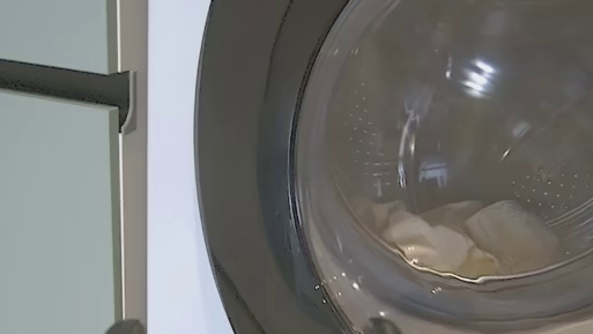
**Question:** Is the spot at column 296, row 118 or is the spot at column 47, row 164 the farther one from the camera?
a) the spot at column 296, row 118
b) the spot at column 47, row 164
**Answer:** b) the spot at column 47, row 164

**Question:** Give me the depth of the spot at column 246, row 44.
a) 437 millimetres
b) 1766 millimetres
c) 879 millimetres
d) 3549 millimetres
**Answer:** a) 437 millimetres

**Question:** I'd like the distance from the camera to the spot at column 38, row 71.
a) 321 millimetres
b) 891 millimetres
c) 535 millimetres
**Answer:** c) 535 millimetres

**Question:** Please tell me the depth of the spot at column 534, row 183 as seen from the camera.
a) 226 millimetres
b) 454 millimetres
c) 912 millimetres
d) 1831 millimetres
**Answer:** b) 454 millimetres

**Question:** Can you tell how far the spot at column 57, row 238 is from the camera?
a) 393 millimetres
b) 578 millimetres
**Answer:** b) 578 millimetres

**Question:** Give me the range from the camera to the spot at column 545, row 151.
a) 445 millimetres
b) 129 millimetres
c) 239 millimetres
d) 69 millimetres
**Answer:** a) 445 millimetres

